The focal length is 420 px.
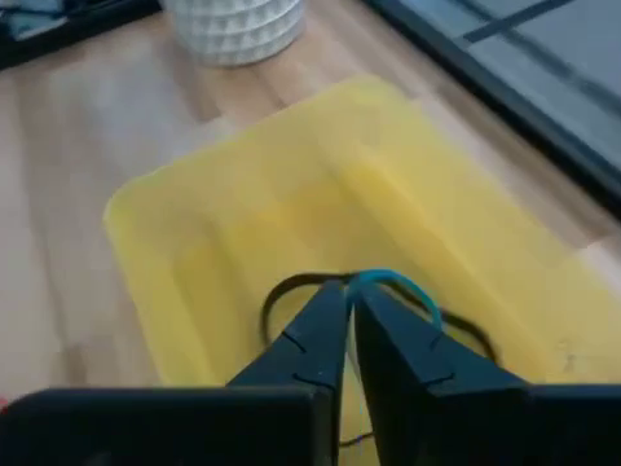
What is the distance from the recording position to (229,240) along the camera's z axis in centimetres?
29.4

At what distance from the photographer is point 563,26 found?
1.650m

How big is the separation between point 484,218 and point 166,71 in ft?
1.061

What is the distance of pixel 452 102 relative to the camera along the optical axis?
34.1 centimetres

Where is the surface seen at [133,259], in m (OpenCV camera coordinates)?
(-0.103, 0.015, 0.246)

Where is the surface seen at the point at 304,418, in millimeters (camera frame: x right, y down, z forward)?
(0, 15, 34)

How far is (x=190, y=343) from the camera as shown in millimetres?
257

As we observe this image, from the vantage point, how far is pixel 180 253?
293 mm

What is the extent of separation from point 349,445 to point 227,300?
0.112m

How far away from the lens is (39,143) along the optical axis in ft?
1.229

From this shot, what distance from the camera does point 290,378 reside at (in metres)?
0.061

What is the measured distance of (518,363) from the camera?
229 millimetres

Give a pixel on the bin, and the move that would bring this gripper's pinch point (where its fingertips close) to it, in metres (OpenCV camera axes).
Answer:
(291, 194), offset (-0.026, -0.046, 0.199)

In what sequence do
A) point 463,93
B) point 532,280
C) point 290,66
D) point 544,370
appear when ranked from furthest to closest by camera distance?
1. point 290,66
2. point 463,93
3. point 532,280
4. point 544,370

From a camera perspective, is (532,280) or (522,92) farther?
(522,92)

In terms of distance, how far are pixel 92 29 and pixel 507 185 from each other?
44.8 centimetres

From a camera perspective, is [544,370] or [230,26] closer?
[544,370]

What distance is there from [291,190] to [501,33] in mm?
1743
